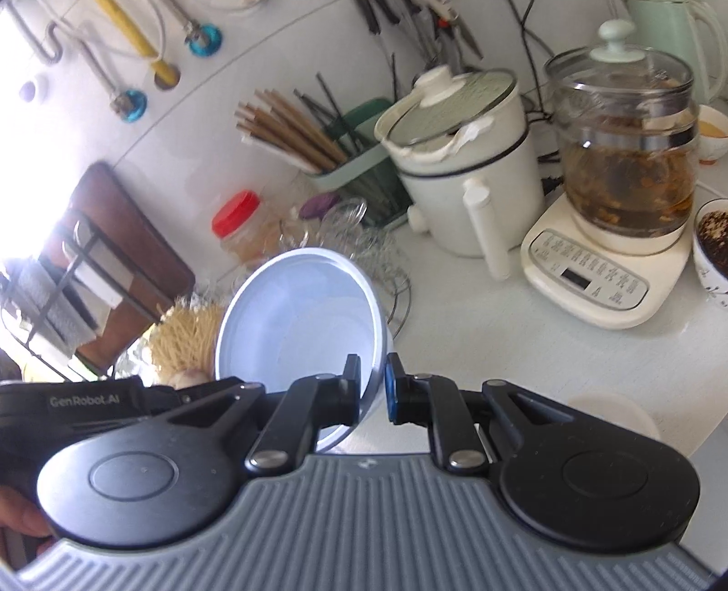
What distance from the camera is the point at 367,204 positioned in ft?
1.617

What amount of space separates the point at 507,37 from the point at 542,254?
46.0 centimetres

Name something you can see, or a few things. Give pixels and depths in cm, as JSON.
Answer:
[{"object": "white bowl", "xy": [300, 318], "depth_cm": 19.2}]

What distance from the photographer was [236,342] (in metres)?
0.185

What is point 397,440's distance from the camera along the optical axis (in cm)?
30.3

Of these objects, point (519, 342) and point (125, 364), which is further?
point (125, 364)

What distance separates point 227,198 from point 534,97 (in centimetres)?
62.3

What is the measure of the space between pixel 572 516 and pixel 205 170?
594 millimetres

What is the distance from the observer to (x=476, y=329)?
344mm

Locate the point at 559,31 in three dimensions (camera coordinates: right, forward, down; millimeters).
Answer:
(400, 471, -521)

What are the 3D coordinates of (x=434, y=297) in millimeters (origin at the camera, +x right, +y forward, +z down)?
(80, 401, 21)

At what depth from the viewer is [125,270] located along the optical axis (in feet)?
1.466

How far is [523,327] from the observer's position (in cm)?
31.6

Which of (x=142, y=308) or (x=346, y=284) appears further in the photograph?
(x=142, y=308)

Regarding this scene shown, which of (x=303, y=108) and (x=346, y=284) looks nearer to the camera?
(x=346, y=284)

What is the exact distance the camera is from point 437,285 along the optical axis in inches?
16.16

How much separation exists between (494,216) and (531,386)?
162 millimetres

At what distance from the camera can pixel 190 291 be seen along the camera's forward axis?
1.750ft
